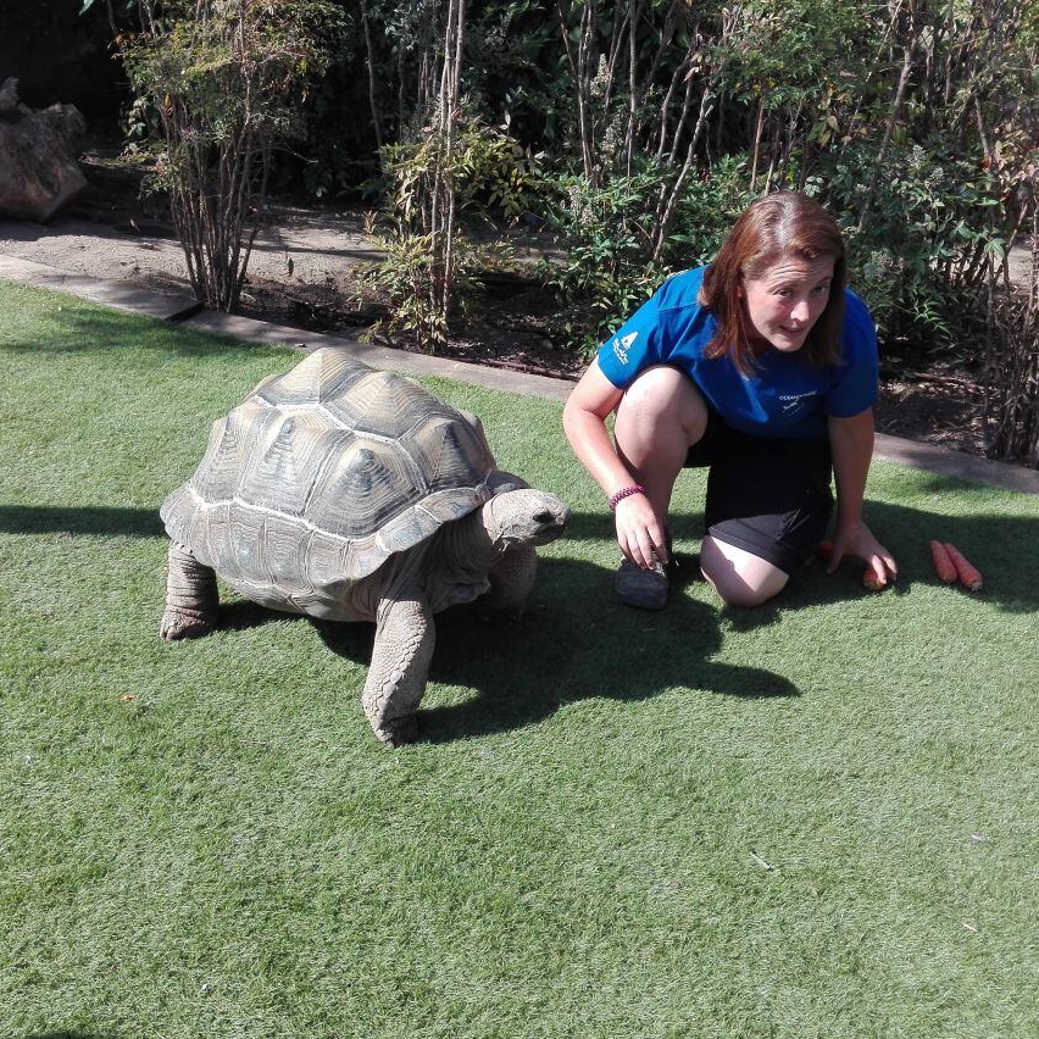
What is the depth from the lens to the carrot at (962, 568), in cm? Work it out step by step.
Edge pixels: (949, 543), (974, 591)
Real size parallel to the image plane ~ 17.3 cm
Size in the image = sqrt((974 - 949)**2 + (591 - 543)**2) = 54 px
Focal length ~ 1070 px
Distance = focal length * real size / size in the image = 1070 * 17.3 / 54 = 342.8 cm
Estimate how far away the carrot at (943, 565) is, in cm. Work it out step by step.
Edge pixels: (934, 540), (949, 584)
Real size parallel to the image plane ~ 15.2 cm
Size in the image = sqrt((949 - 934)**2 + (584 - 540)**2) = 46 px
Distance = focal length * real size / size in the image = 1070 * 15.2 / 46 = 353.6 cm
